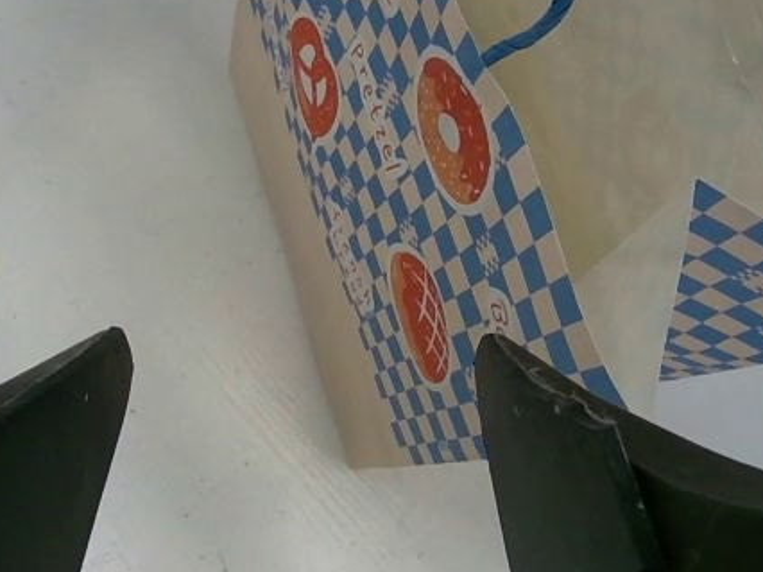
Input: Is the checkered bag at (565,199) right of the gripper or left of it? Answer in a sentence.
Output: Measured against the claw, the checkered bag lies right.
Input: How far must you still advance to be level with the checkered bag? Use centimetres. Answer in a sentence.
Output: For the fingertips to be even with the checkered bag, the arm must advance 21.2 cm.
